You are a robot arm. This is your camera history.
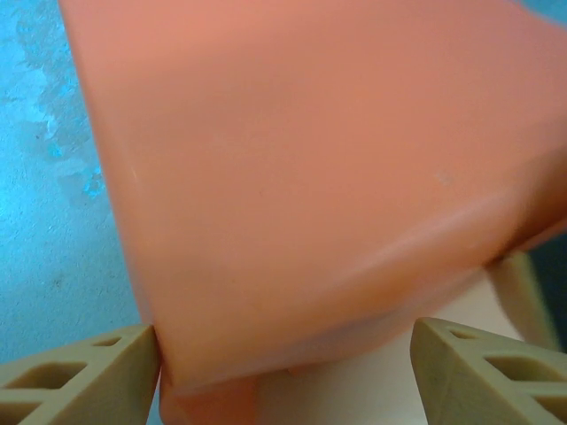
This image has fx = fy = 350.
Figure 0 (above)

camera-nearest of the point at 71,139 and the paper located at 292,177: paper located at 292,177
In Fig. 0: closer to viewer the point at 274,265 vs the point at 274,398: point at 274,265
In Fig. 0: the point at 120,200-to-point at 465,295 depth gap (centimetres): 5.9
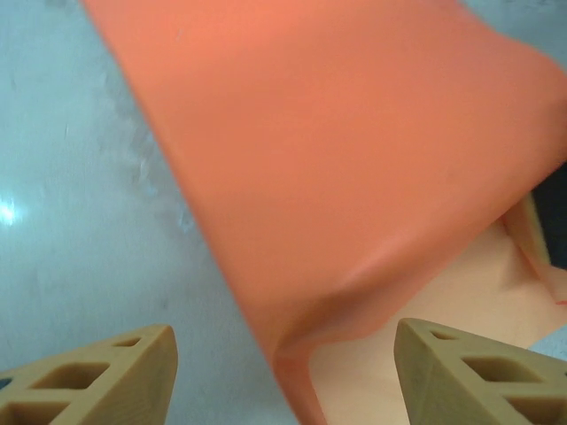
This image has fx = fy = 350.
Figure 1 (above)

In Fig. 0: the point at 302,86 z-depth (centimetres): 10.2
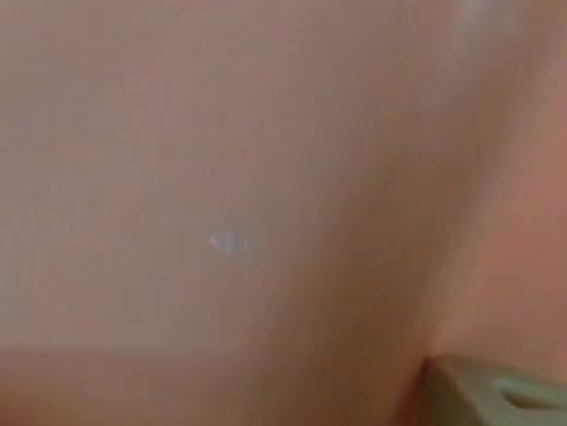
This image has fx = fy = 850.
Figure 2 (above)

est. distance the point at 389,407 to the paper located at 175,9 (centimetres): 4.7
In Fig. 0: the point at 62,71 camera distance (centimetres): 19.9
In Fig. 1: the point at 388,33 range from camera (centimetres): 14.7
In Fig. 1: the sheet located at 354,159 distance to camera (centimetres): 12.7
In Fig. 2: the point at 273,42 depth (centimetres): 8.2
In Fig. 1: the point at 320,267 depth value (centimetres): 11.5
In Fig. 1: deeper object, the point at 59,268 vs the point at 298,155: point at 59,268
